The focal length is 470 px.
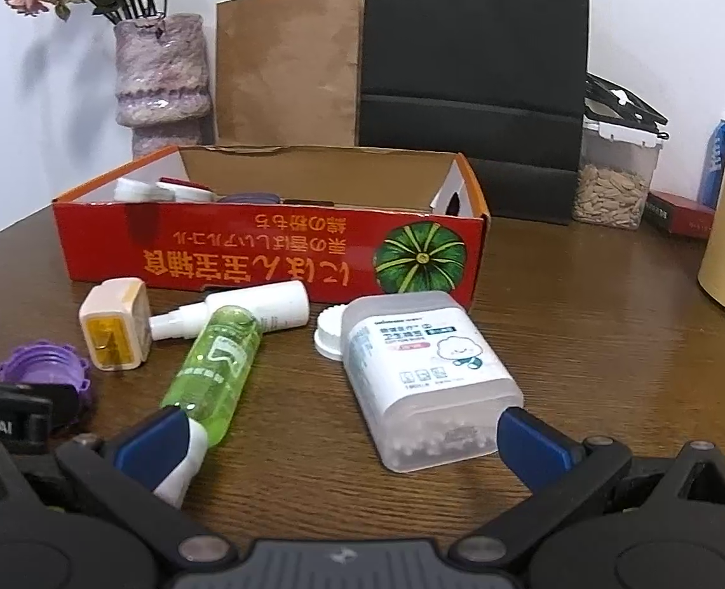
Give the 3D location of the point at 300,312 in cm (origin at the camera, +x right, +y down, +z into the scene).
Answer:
(-3.7, 1.1, 28.0)

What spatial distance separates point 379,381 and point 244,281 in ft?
0.535

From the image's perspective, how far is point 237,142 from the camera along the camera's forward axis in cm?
58.9

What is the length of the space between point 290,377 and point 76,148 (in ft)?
2.325

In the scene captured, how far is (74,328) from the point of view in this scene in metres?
0.279

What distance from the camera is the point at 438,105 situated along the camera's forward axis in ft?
1.579

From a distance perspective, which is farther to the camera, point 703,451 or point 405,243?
point 405,243

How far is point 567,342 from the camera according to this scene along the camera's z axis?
0.288 metres

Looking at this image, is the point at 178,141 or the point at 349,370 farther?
the point at 178,141

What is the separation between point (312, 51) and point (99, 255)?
355 mm

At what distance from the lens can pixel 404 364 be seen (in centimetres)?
19.4

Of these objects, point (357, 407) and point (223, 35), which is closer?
point (357, 407)

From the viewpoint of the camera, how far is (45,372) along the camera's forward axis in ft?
0.676

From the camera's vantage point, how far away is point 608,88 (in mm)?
470

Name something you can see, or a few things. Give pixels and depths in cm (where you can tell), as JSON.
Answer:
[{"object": "black paper bag", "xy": [474, 56], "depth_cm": 45.2}, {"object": "clear cotton swab box", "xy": [424, 371]}, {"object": "purple vase", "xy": [163, 75], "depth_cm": 50.4}, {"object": "brown paper bag", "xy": [287, 69], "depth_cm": 52.8}, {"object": "red cardboard box", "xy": [274, 253], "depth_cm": 30.5}]

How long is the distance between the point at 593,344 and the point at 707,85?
0.514 meters

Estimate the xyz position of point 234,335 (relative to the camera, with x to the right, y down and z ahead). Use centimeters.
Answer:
(-6.4, 2.0, 23.0)

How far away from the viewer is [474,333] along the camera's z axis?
21.7cm
